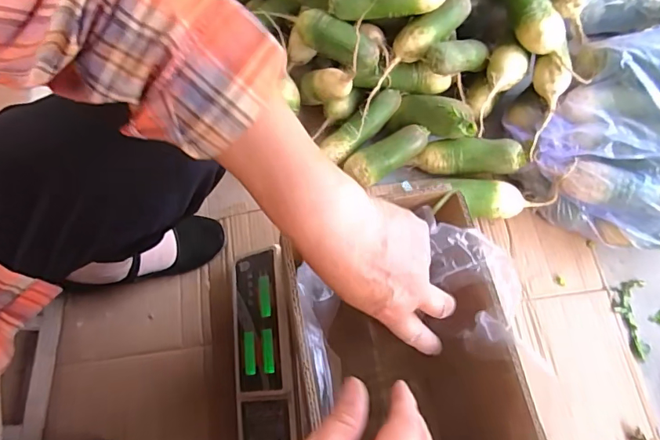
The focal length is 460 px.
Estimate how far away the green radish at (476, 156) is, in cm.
72.1
